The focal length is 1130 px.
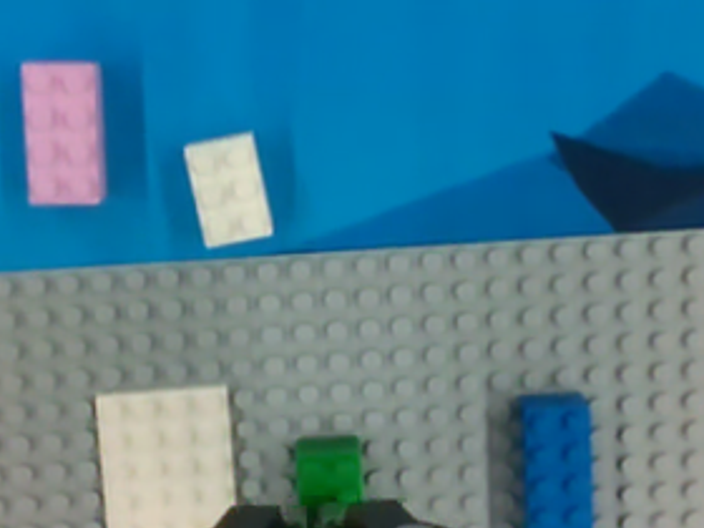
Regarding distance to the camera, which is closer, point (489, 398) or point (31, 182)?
point (31, 182)

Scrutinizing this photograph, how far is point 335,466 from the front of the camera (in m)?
0.277

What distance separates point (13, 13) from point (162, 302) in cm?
7.7

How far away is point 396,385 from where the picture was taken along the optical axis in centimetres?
28.3

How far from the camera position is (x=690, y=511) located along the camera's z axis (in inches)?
11.59

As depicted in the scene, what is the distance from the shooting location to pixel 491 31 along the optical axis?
26.5 cm

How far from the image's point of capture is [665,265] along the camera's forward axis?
280 mm

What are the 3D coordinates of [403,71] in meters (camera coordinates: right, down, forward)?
(0.012, -0.045, 0.266)

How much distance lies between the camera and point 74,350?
27.8cm

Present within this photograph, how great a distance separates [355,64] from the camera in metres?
0.266

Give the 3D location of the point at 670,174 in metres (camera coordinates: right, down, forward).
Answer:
(0.077, -0.022, 0.275)

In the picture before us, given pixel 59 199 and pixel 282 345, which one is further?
pixel 282 345

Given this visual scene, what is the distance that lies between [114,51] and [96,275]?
0.054 m

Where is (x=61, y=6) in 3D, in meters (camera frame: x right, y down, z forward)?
(-0.067, -0.060, 0.259)

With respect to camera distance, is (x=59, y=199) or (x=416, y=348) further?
(x=416, y=348)

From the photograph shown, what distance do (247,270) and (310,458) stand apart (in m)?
0.048

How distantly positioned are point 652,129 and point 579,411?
0.229ft

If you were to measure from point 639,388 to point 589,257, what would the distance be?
0.120 feet

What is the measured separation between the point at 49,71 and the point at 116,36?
0.061 ft

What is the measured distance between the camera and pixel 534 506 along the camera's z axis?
0.282 m

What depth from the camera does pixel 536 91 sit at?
0.269m
